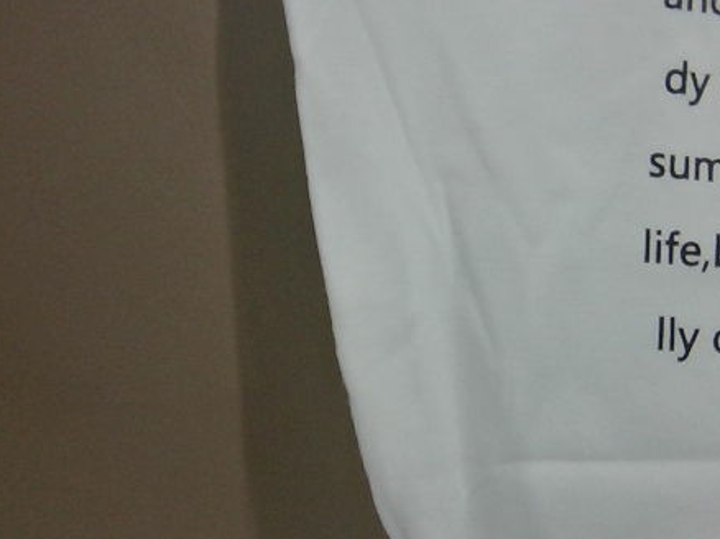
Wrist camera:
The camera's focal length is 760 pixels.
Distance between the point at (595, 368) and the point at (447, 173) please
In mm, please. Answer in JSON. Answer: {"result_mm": 63}
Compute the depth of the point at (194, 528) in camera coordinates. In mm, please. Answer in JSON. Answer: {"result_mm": 183}
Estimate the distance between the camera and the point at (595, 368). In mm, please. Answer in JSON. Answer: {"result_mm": 194}
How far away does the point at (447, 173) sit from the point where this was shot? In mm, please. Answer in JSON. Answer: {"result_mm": 189}
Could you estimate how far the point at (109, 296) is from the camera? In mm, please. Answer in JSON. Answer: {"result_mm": 181}
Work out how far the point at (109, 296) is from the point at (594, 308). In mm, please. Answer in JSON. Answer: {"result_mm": 119}
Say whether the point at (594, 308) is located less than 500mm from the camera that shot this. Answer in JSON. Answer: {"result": true}
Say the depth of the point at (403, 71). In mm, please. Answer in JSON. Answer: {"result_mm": 187}
